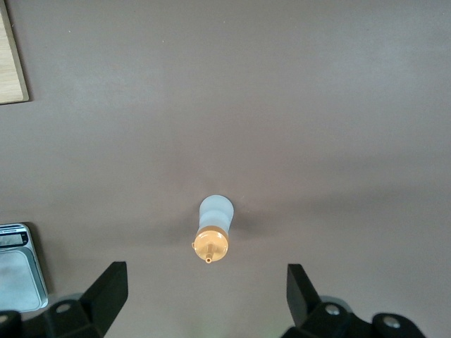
<question>Verify: TCP axis passes within 4 centimetres of the sauce near [213, 233]. Write 1 for yes and 0 for no.</question>
<answer>0</answer>
<question>Does the TCP fall short of the sauce near [213, 233] after 50 centimetres along its heading? Write 1 for yes and 0 for no.</question>
<answer>0</answer>
